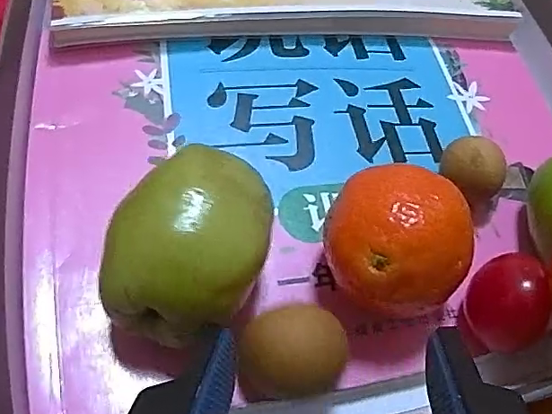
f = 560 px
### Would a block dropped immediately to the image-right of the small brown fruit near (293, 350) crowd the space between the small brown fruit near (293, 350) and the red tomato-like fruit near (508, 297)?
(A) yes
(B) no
A

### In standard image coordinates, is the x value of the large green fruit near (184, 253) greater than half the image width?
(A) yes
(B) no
B

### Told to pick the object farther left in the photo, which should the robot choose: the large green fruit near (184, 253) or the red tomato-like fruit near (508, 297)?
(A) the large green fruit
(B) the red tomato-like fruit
A

